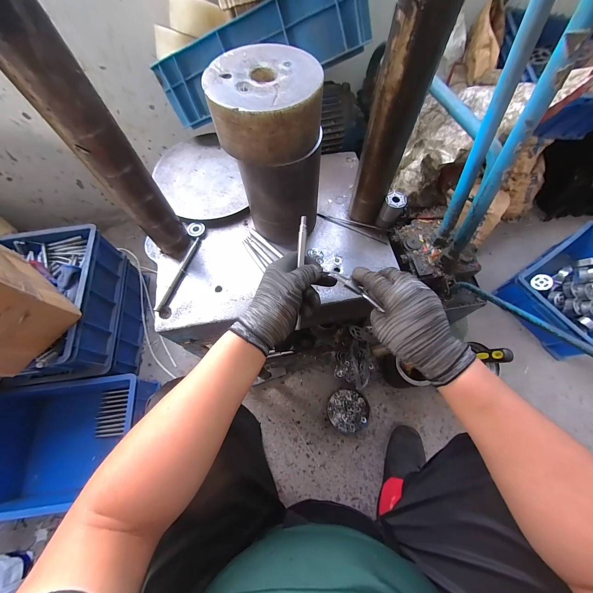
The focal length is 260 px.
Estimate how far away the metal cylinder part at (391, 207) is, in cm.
49.6
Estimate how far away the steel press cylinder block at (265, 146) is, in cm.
42.6
